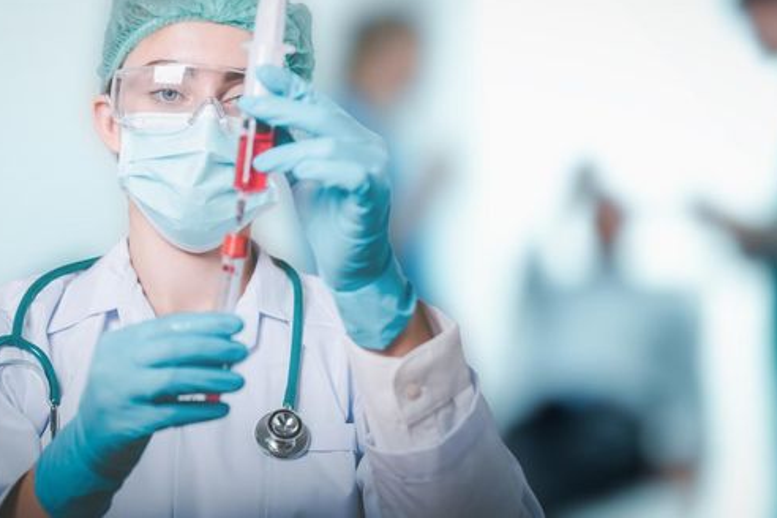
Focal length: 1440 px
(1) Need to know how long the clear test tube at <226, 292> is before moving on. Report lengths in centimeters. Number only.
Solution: 13.6
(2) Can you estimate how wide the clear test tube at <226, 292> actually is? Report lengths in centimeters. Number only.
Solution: 1.6
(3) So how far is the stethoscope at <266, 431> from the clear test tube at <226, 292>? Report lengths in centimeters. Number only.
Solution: 16.8
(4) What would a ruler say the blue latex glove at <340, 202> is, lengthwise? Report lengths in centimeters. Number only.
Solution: 23.3
